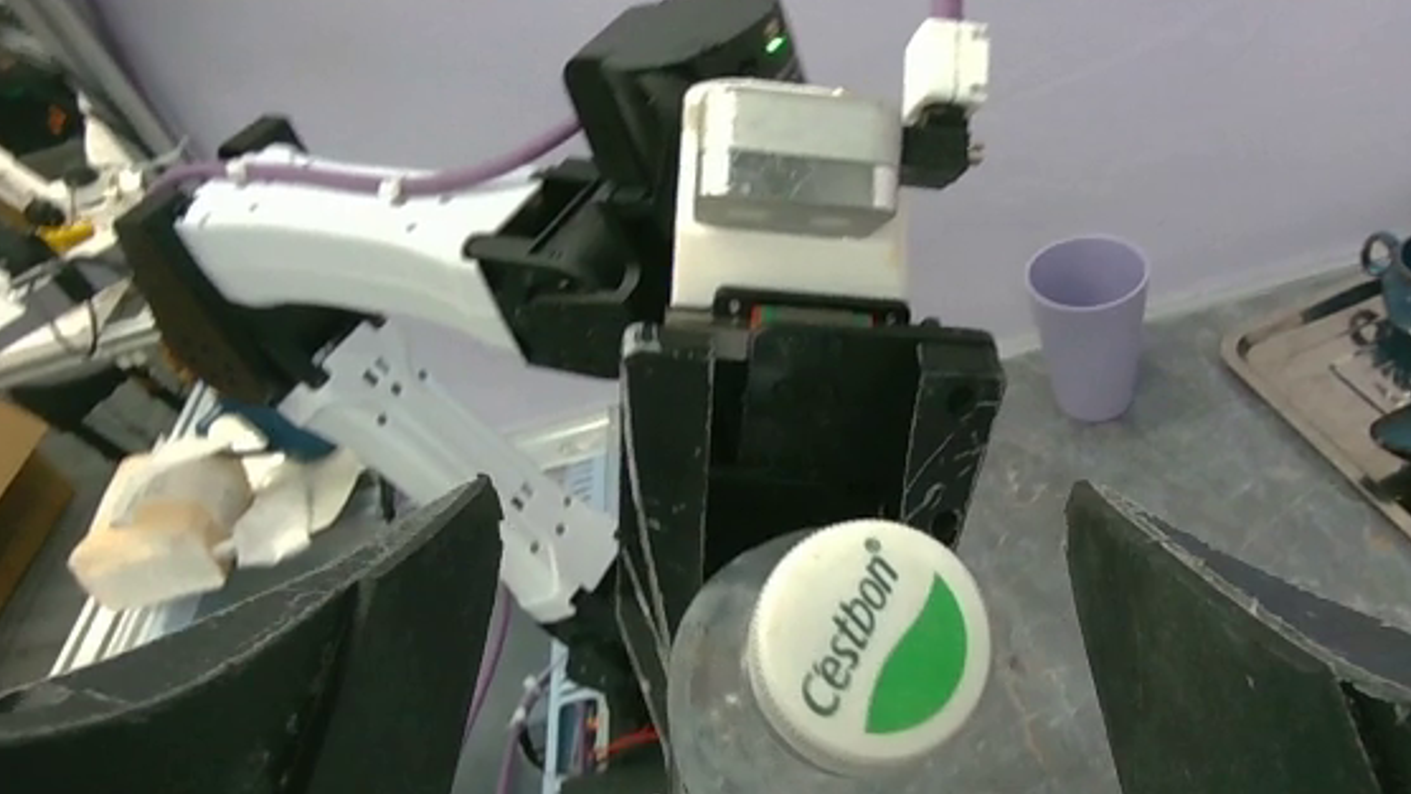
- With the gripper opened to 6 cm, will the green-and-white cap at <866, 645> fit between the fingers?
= yes
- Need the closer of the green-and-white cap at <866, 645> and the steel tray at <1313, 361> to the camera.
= green-and-white cap
